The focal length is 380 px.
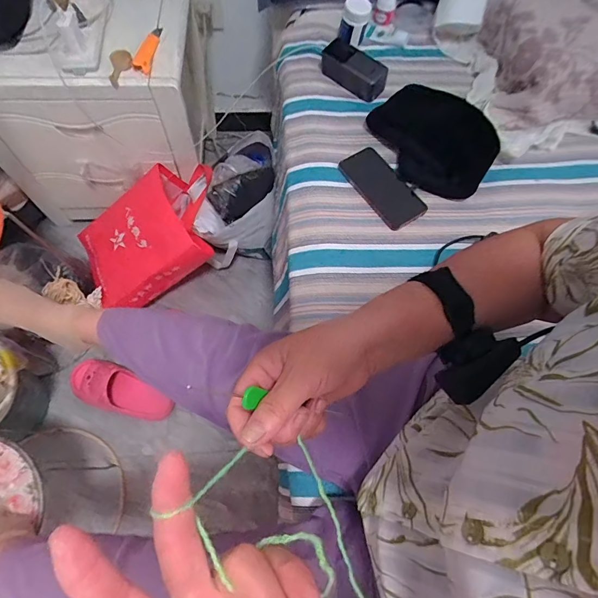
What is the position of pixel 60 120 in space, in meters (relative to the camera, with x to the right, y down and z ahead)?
(-0.560, -0.418, 0.900)

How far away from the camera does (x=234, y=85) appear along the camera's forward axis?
1.31 meters

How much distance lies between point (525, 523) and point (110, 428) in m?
1.00

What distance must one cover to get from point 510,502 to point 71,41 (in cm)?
106.6

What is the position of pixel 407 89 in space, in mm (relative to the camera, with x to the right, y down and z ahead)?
(214, -411, 752)

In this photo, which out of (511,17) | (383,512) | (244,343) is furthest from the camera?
(511,17)

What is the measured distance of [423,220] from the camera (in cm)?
67.0

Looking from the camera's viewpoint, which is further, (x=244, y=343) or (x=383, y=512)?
(x=244, y=343)

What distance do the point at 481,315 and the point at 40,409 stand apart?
1043 mm

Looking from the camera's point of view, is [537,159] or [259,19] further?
[259,19]

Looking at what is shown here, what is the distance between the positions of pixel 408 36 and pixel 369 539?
1017mm

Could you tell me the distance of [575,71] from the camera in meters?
0.78

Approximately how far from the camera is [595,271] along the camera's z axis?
11.57 inches

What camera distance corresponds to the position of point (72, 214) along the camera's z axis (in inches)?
46.23

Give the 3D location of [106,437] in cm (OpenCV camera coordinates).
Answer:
(-48.4, 34.8, 96.4)

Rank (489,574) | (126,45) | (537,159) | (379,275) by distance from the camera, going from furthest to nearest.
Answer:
(126,45), (537,159), (379,275), (489,574)

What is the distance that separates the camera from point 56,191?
110.2cm

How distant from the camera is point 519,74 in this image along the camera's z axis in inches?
30.85

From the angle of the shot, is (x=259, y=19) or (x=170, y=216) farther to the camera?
(x=259, y=19)

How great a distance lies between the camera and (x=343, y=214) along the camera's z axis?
0.66m

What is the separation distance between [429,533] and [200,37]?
135.1 centimetres

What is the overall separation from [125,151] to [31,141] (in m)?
0.22

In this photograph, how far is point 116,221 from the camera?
1006 mm
